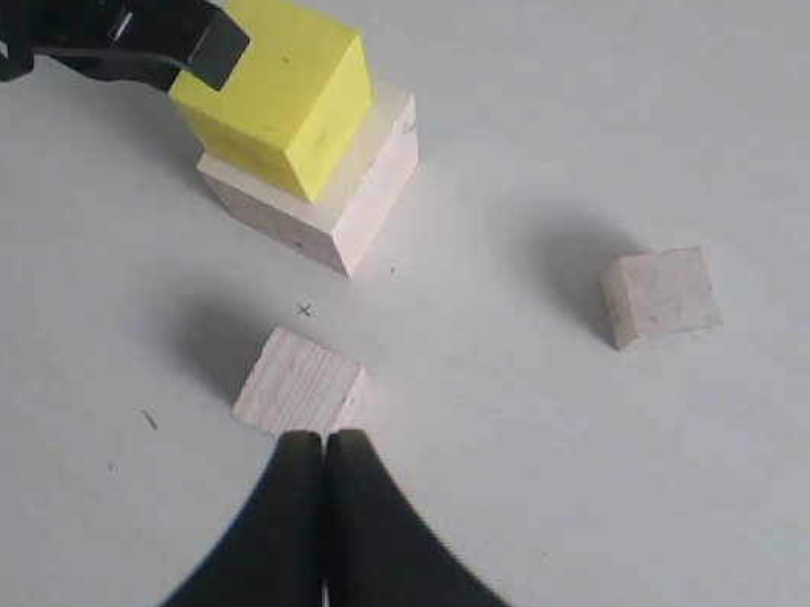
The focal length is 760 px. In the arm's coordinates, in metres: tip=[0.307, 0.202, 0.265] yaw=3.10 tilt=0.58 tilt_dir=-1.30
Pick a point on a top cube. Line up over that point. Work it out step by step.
Top cube: at (288, 113)
Going straight down, the gripper lands at: (412, 449)
Offset right in the picture ~ -0.043 m
Offset up in the picture ~ 0.132 m
Picture right, in the arm's axes = (cos(yaw), sin(yaw)) = (cos(3.10), sin(3.10)) = (-0.999, 0.042)
Picture up, in the arm's axes = (-sin(yaw), cos(yaw)) = (-0.042, -0.999)
Move = offset right * picture right + offset up * picture up = -0.043 * (-0.999, 0.042) + 0.132 * (-0.042, -0.999) = (0.037, -0.134) m
New position = tip + move = (0.307, 0.202) + (0.037, -0.134) = (0.344, 0.068) m
Length of the move = sqrt(0.037**2 + (-0.134)**2) = 0.139 m
Lined up before the move (within 0.02 m)? 0.139 >= 0.02, so no
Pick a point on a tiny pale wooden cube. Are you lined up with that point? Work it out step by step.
Tiny pale wooden cube: at (661, 302)
Going straight down, the gripper lands at: (412, 449)
Offset right in the picture ~ 0.118 m
Offset up in the picture ~ 0.071 m
Picture right, in the arm's axes = (cos(yaw), sin(yaw)) = (cos(3.10), sin(3.10)) = (-0.999, 0.042)
Picture up, in the arm's axes = (-sin(yaw), cos(yaw)) = (-0.042, -0.999)
Move = offset right * picture right + offset up * picture up = 0.118 * (-0.999, 0.042) + 0.071 * (-0.042, -0.999) = (-0.121, -0.066) m
New position = tip + move = (0.307, 0.202) + (-0.121, -0.066) = (0.186, 0.136) m
Length of the move = sqrt((-0.121)**2 + (-0.066)**2) = 0.138 m
Lined up (within 0.02 m)? 0.138 >= 0.02, so no
